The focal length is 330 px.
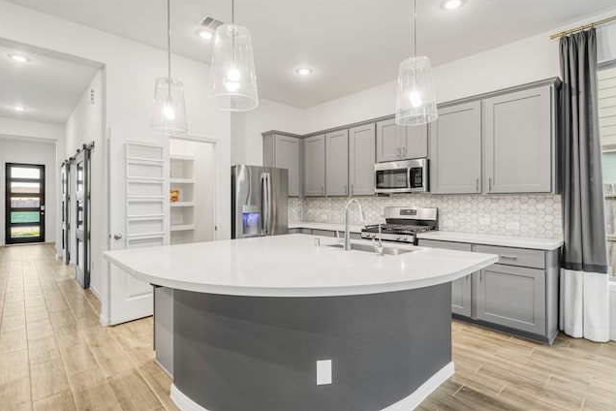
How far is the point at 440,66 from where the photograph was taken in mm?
4118

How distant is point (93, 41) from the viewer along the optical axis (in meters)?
3.30

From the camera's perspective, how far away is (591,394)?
7.00 ft

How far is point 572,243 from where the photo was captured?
2.98m

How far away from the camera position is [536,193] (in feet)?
10.2

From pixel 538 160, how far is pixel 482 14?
145cm

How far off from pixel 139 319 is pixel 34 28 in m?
2.98

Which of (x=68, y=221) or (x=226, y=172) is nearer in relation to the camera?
(x=226, y=172)

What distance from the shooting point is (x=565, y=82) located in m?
3.03

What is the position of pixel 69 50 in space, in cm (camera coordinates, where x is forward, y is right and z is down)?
(316, -232, -150)

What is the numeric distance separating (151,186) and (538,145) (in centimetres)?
397

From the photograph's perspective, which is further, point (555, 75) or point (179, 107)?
point (555, 75)

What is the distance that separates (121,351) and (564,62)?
475 centimetres

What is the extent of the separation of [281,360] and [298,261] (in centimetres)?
53

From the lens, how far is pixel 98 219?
12.9 ft

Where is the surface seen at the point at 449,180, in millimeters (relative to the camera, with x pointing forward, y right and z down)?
(3689, 1608, -280)

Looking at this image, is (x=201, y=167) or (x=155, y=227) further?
(x=201, y=167)

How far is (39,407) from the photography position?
203cm

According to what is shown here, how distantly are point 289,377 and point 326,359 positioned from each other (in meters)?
0.21

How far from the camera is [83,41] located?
324cm

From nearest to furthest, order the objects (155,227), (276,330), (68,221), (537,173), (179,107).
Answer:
(276,330) → (179,107) → (537,173) → (155,227) → (68,221)

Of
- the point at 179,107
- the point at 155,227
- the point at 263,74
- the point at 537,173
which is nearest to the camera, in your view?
the point at 179,107

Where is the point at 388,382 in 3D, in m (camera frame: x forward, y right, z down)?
(1.81, 0.45, 0.98)
